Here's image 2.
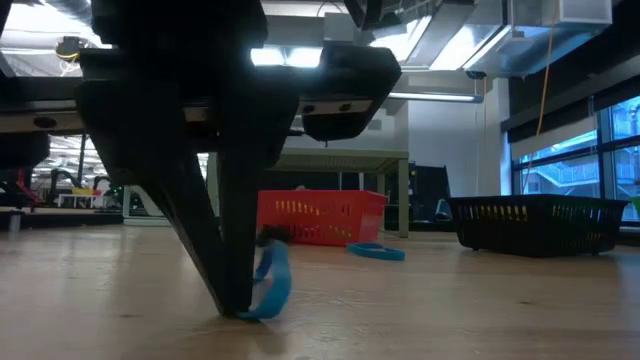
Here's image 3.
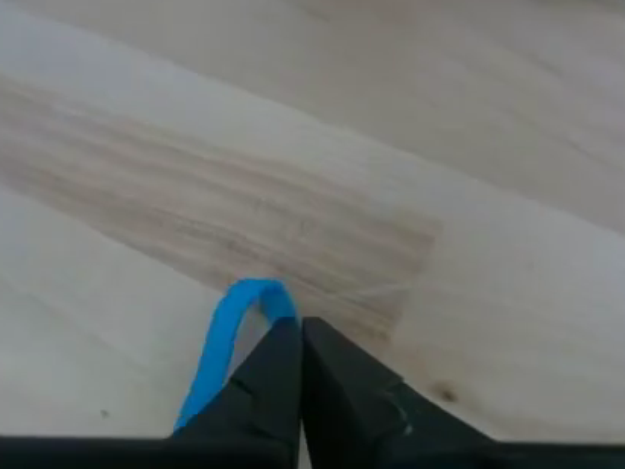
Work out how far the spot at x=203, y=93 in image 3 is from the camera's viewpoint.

0.121 m

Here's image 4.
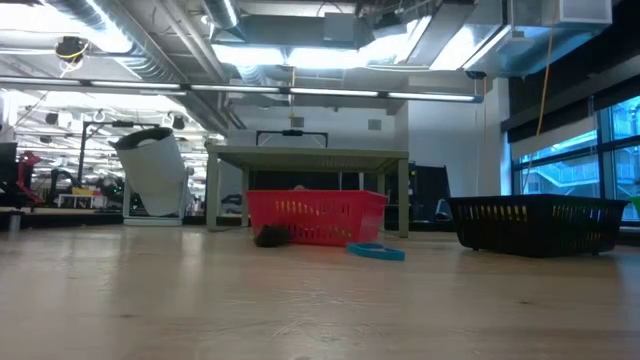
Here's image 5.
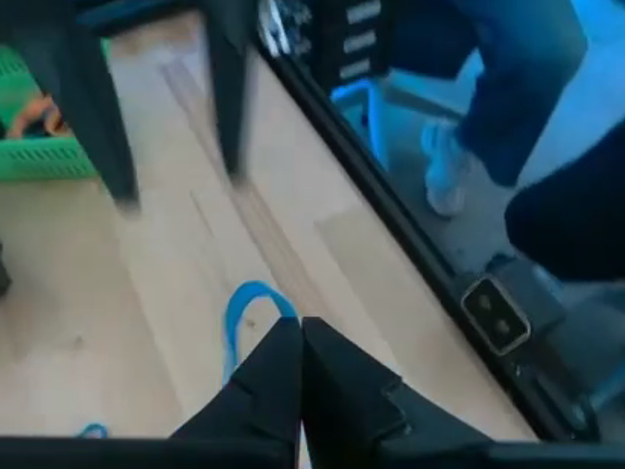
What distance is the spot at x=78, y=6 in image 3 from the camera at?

0.128 m

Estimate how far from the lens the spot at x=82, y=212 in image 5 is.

0.378 m

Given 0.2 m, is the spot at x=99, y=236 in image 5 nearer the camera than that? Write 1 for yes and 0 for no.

0

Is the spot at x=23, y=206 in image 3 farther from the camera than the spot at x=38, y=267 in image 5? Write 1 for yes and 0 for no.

0

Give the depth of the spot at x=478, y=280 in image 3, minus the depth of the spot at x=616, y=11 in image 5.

-1.792 m

